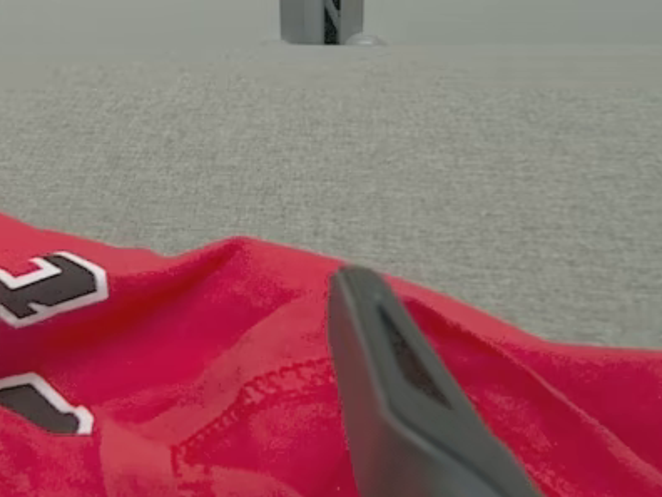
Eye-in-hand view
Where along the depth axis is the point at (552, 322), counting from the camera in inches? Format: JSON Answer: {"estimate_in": 8.9}
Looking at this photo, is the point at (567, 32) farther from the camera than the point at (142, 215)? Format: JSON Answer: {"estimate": true}
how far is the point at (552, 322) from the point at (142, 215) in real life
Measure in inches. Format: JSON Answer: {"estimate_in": 4.6}
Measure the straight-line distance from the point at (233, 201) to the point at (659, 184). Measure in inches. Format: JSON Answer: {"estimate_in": 5.2}
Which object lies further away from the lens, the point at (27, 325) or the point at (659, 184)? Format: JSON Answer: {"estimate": "point at (659, 184)"}
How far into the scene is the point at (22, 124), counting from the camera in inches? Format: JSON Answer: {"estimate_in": 11.8}
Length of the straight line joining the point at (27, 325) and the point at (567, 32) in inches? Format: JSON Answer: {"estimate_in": 21.3}
